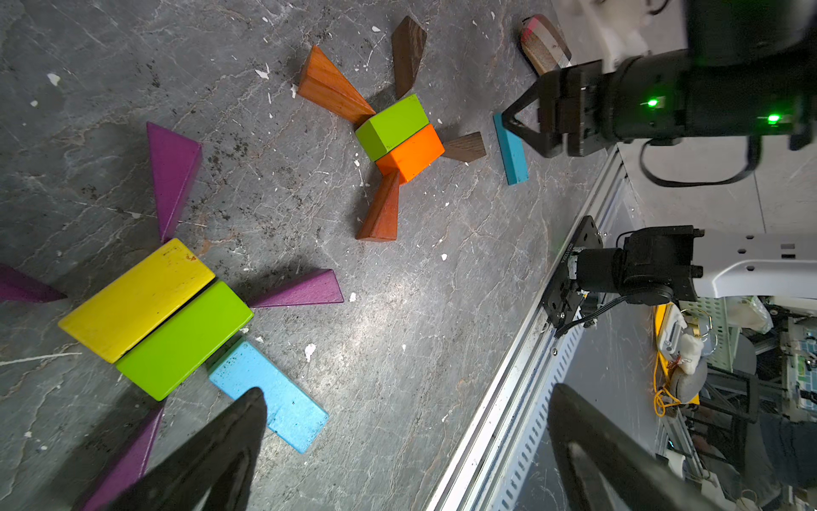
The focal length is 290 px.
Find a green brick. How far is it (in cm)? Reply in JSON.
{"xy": [188, 337], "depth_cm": 16.1}
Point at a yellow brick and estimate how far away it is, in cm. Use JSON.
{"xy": [112, 322], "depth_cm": 14.4}
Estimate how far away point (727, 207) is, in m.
0.558
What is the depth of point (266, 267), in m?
0.212
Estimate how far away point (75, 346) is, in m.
0.156
